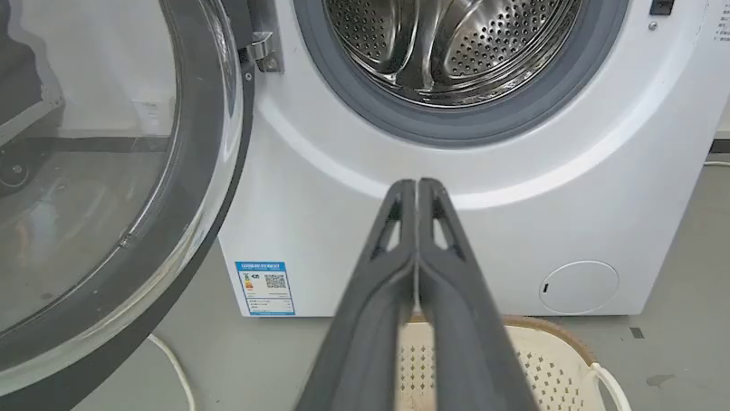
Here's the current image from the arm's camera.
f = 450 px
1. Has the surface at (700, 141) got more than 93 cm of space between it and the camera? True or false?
false
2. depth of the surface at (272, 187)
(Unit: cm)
55 cm
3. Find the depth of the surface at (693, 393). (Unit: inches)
22 in
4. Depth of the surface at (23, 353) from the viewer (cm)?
27 cm
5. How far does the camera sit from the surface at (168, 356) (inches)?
27 in
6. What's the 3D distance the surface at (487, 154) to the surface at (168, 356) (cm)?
53 cm
